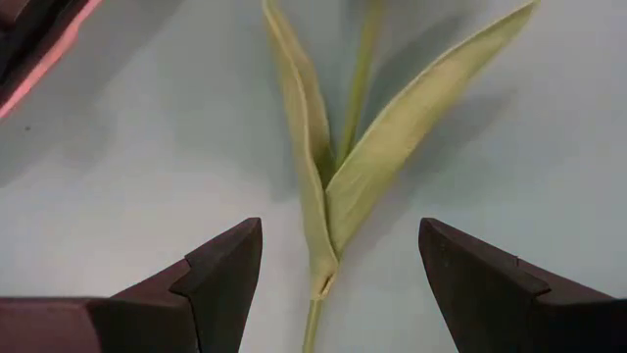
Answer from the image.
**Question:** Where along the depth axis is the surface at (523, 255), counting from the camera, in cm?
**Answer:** 13.2

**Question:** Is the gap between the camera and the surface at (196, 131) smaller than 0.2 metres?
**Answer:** Yes

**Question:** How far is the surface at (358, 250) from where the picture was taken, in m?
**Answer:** 0.137

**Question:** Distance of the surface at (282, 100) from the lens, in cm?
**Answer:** 11.2

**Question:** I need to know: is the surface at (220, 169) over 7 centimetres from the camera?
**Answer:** Yes

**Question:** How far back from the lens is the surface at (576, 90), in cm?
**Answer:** 10.5

